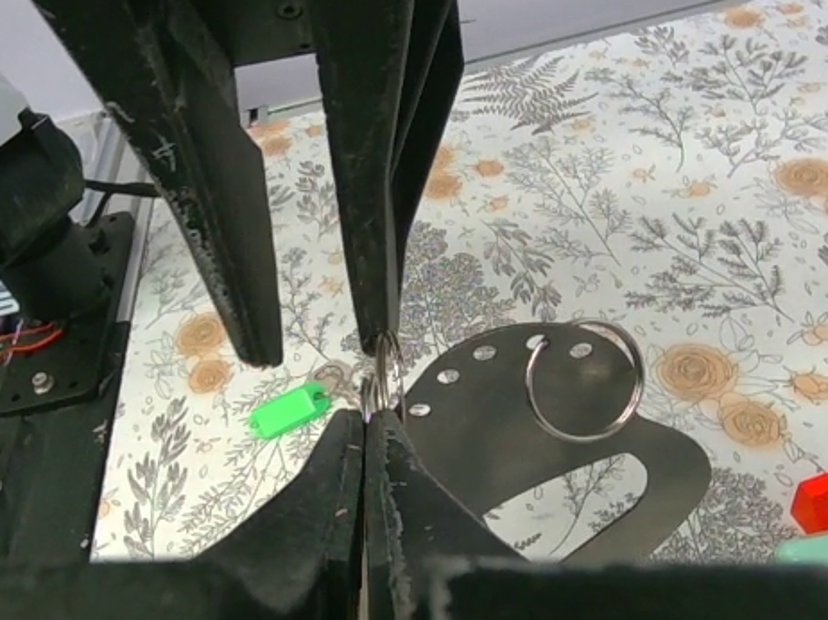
Query: What's the distance between the gripper's fingertips and the green tag (mm)? Leave out the unit.
Result: 302
